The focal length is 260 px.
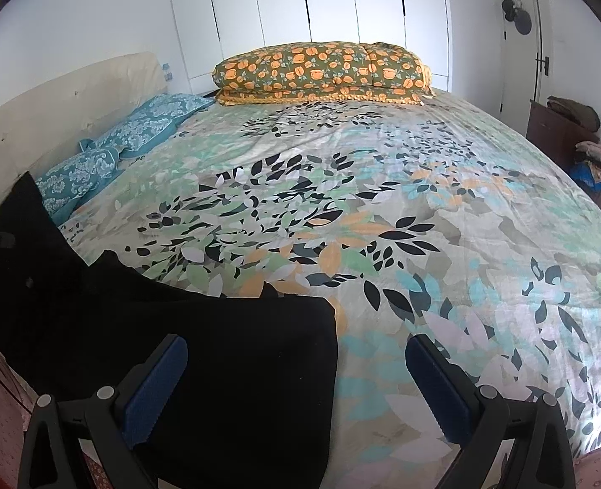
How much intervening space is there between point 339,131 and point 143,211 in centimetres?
51.3

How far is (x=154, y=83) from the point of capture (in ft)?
4.075

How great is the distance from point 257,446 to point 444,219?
0.353 m

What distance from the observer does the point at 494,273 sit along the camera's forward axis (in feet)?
0.784

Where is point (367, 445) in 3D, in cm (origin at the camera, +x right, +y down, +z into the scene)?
(4.8, 13.9, 13.6)

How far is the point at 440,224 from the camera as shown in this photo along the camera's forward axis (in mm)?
321

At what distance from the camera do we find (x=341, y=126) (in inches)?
26.07

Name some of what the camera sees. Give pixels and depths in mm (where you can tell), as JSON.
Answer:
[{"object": "leaf-patterned bed", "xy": [375, 225], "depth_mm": 337}, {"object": "cream headboard", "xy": [60, 111]}, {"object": "folded orange-flowered quilt", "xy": [320, 73], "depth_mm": 866}, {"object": "dark dresser", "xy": [559, 137]}]

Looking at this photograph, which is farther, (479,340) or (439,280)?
(439,280)

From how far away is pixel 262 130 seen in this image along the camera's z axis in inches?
29.69

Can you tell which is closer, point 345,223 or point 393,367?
point 393,367

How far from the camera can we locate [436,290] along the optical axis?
0.237m

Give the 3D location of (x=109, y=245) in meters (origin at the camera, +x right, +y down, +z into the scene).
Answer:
(-0.359, -0.004, 0.389)

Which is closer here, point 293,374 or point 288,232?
point 293,374

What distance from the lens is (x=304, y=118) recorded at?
786 mm

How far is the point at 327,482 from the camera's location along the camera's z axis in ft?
0.387

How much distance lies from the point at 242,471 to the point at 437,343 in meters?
0.189

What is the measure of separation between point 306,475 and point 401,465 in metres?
0.066
